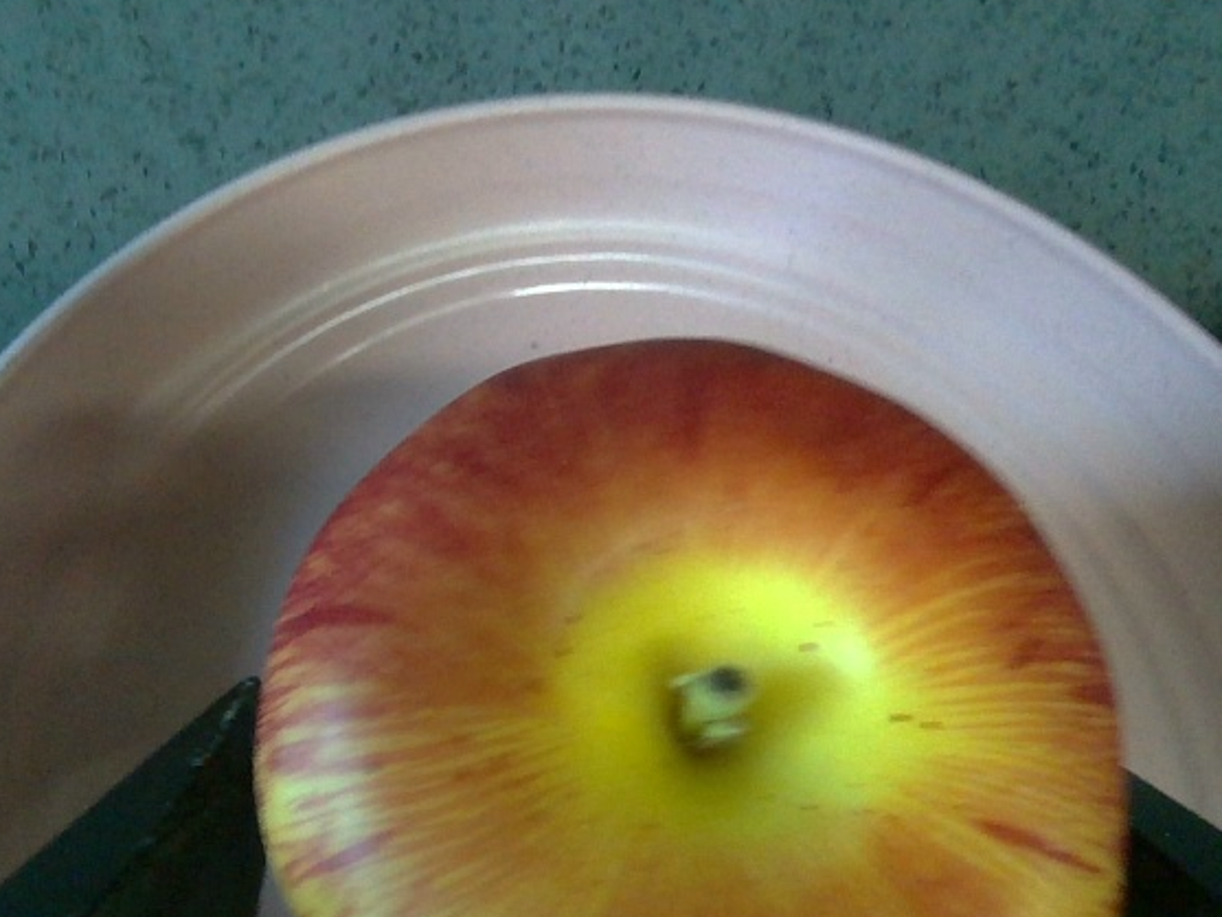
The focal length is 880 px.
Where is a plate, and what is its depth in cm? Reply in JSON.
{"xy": [69, 575], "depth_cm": 11.6}
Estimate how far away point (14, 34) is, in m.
0.179
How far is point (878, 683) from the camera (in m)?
0.063
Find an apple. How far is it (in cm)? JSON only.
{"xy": [687, 696], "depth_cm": 6.3}
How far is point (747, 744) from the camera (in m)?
0.062
